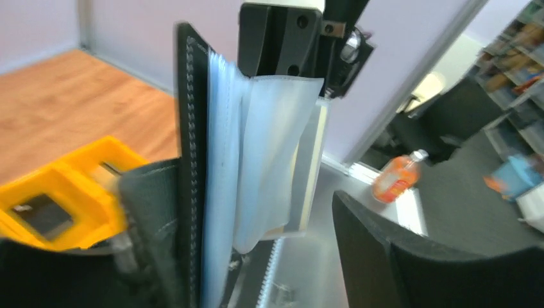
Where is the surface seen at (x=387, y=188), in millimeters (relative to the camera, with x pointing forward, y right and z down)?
(911, 365, 106)

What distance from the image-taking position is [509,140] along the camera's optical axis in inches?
168.04

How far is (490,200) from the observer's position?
3.160 meters

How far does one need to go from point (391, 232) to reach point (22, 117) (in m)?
0.871

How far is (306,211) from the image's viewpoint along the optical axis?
186mm

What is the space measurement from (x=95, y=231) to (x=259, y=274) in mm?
346

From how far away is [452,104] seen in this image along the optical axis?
2409mm

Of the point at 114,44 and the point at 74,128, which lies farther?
the point at 114,44

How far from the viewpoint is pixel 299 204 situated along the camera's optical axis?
18.2 cm

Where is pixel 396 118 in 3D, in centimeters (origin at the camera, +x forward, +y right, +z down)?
(255.2, 110.8, -35.5)

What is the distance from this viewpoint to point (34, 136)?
0.634 metres

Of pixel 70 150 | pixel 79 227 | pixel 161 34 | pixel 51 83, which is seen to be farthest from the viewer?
pixel 161 34

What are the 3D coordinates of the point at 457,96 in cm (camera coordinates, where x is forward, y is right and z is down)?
(240.0, 158.2, -52.7)

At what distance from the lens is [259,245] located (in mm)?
663

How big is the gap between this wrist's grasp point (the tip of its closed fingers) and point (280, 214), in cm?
2.9

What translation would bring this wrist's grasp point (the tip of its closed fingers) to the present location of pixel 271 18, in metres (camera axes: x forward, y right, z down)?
(0.042, -0.003, -0.115)

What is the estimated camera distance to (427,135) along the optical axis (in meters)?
2.514

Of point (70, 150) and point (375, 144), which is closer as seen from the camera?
point (70, 150)

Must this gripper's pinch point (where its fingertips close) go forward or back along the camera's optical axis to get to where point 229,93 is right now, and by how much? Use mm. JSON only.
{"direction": "back", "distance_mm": 59}

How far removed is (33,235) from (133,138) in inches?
13.94

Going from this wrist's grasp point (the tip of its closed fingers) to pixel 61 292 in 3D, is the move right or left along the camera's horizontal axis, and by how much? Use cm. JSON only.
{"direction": "left", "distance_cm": 3.5}

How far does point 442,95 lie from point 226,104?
2950 mm

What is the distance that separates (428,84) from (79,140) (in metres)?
2.798

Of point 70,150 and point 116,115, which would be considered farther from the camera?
point 116,115

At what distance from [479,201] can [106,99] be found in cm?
363.4

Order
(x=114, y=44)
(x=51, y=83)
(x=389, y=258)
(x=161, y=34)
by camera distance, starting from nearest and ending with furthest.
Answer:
(x=389, y=258) → (x=51, y=83) → (x=161, y=34) → (x=114, y=44)

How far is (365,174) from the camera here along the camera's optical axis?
1.037 metres
